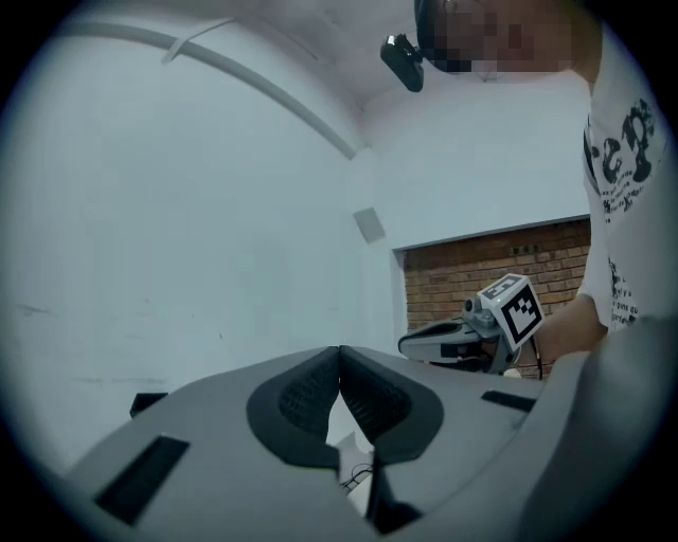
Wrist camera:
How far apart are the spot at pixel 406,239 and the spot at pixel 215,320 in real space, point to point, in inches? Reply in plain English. I get 40.9 inches.
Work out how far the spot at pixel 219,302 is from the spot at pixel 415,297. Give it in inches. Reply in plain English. They're about 43.4 inches apart.
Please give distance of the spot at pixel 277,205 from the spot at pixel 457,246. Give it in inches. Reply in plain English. It's about 41.9 inches.
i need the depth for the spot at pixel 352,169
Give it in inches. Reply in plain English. I'd say 42.1 inches.
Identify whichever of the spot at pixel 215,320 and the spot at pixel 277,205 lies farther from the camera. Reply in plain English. The farther one is the spot at pixel 277,205.
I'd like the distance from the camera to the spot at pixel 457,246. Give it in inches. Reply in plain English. Looks like 35.5 inches.
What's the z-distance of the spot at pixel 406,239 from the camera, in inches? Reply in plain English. The depth is 38.3 inches.
